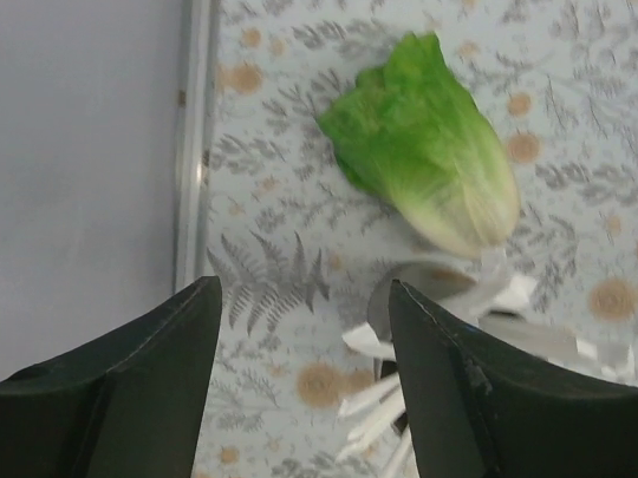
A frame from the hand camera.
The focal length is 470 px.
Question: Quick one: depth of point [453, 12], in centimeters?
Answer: 41.3

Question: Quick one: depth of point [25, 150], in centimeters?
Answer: 25.7

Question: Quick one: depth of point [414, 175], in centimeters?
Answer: 34.5

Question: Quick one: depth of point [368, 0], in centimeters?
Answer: 41.8

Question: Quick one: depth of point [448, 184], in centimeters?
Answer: 34.1

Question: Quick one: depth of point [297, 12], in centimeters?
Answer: 42.4

